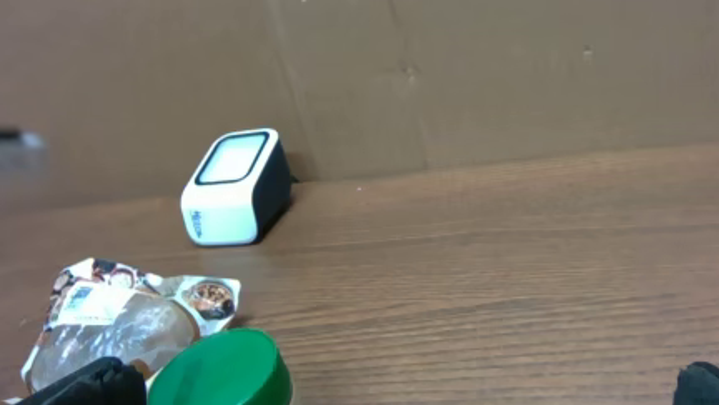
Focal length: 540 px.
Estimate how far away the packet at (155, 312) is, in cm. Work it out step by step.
Real size ≈ 14.3 cm
Edges: (44, 327), (237, 302)
Apparent size = sqrt((237 - 44)^2 + (327 - 302)^2) = 195 px
Distance = focal length * real size / apparent size = 540 * 14.3 / 195 = 39.6 cm
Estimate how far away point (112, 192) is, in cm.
80.8
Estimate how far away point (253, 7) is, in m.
0.62
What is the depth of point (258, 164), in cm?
58.3
